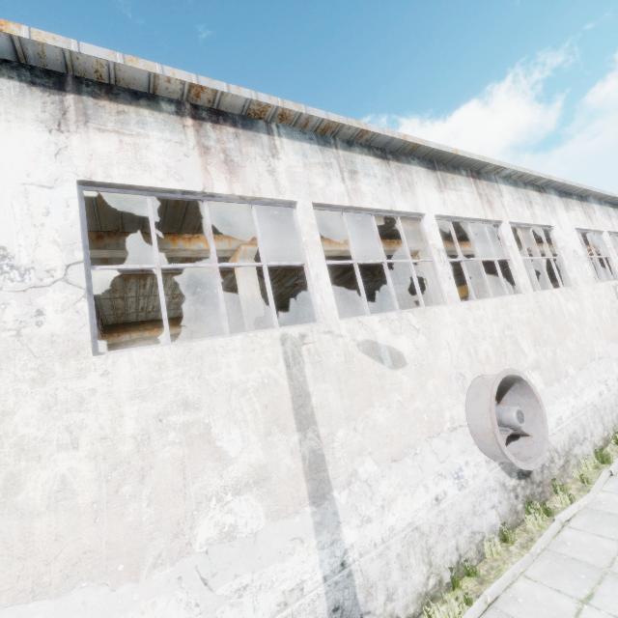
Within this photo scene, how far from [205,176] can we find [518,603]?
9198 millimetres

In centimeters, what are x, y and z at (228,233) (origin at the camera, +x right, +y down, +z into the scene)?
(-302, -284, 1156)

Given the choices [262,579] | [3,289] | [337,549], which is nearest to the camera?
[3,289]

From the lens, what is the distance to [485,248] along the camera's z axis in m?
15.3

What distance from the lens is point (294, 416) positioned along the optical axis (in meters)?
5.24

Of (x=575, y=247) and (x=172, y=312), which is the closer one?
(x=575, y=247)

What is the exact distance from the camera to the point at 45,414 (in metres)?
3.73

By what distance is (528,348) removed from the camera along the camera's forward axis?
9383mm

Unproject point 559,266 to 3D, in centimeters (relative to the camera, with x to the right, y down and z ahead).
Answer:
(3350, -562, 4131)

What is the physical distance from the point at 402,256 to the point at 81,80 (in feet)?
58.5

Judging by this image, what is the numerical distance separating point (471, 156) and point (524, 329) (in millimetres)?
5694

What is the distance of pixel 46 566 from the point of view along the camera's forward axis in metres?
3.41

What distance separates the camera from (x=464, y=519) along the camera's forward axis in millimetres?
6461

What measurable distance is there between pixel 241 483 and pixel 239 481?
1.7 inches

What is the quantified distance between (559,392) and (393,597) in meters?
8.01

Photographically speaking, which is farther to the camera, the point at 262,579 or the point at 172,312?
the point at 172,312

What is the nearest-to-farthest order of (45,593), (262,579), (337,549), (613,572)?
(45,593) → (262,579) → (337,549) → (613,572)

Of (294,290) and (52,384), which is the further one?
(294,290)

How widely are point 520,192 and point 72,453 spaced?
49.9 feet

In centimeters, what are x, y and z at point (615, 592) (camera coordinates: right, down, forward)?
(504, 466, 508)

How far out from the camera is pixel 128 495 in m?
3.91

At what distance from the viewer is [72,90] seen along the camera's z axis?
15.9 feet

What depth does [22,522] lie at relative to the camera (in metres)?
3.41
